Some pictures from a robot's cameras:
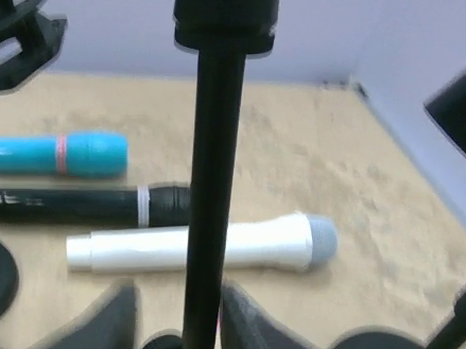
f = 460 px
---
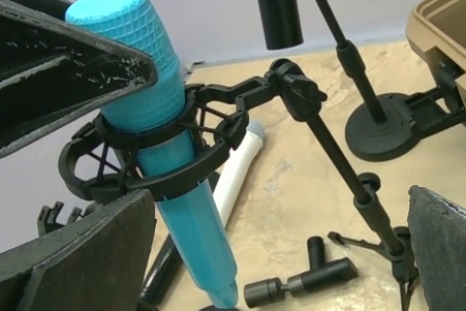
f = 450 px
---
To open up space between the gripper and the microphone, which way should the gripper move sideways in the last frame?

Right

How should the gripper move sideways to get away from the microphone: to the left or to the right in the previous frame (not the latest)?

Right

